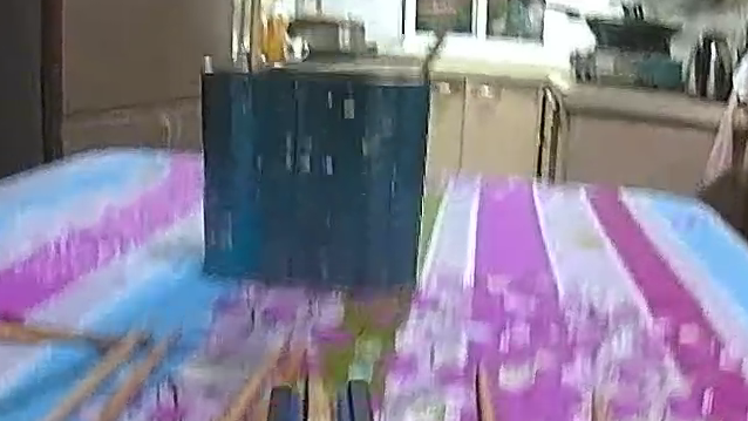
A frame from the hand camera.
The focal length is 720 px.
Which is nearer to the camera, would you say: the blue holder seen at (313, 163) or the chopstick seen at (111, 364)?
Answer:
The chopstick.
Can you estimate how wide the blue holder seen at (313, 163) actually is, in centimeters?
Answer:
About 14.0 centimeters.
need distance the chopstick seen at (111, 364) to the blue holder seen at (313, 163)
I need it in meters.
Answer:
About 0.171 meters.
